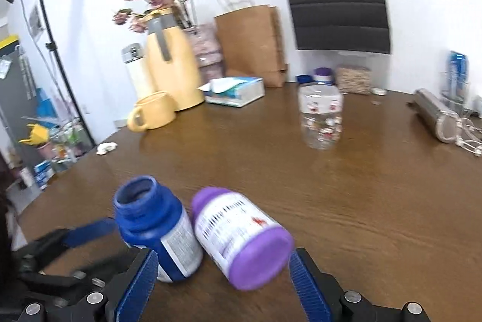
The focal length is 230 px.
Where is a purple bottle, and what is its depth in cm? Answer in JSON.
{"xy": [245, 242], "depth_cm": 16.3}
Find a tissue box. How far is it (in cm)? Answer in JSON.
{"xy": [232, 91], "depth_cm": 52.7}
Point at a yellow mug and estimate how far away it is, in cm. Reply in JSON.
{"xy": [154, 110], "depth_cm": 54.3}
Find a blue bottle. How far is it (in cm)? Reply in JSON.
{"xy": [152, 219], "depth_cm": 17.2}
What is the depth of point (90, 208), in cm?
35.8
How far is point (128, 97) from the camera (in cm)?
117.2
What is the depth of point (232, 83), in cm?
53.5
